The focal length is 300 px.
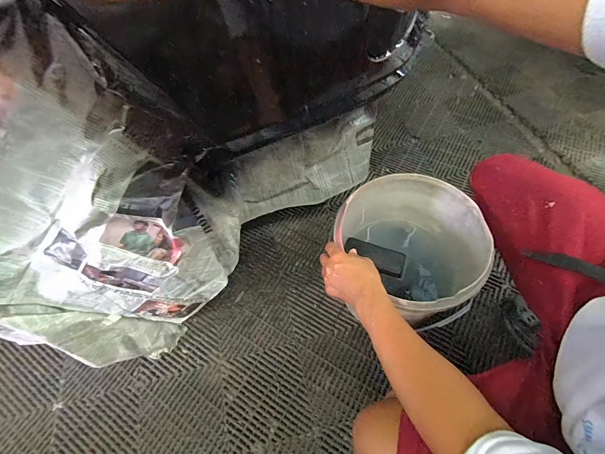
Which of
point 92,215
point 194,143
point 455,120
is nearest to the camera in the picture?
point 92,215

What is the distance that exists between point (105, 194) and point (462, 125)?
4.044 feet

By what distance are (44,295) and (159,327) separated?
0.262m

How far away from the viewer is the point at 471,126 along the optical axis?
3.802 ft

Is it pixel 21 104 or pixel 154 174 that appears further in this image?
pixel 154 174

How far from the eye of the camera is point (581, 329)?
0.367 m

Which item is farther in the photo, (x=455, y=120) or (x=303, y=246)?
(x=455, y=120)

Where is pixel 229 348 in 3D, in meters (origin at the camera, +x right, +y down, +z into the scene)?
(-0.191, 0.318, 0.788)

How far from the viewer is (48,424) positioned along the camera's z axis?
714mm

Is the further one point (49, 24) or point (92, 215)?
point (92, 215)

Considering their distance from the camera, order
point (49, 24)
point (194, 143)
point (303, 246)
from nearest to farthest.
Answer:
1. point (49, 24)
2. point (194, 143)
3. point (303, 246)

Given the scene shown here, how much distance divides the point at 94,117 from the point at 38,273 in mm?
351

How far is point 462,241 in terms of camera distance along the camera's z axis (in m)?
0.676

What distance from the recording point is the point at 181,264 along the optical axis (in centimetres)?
48.3

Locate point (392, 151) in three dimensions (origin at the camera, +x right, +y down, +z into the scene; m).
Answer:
(0.338, -0.284, 1.126)

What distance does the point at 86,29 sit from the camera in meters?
0.303

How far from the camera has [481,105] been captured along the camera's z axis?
120.5 cm

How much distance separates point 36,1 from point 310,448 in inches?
33.07

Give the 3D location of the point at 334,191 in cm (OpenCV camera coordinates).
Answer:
(8.7, -9.7, 81.7)

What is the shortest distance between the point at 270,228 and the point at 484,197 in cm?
61.5

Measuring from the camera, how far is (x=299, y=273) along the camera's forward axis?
892mm

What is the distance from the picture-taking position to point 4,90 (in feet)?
0.963

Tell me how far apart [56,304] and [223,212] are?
0.375 m
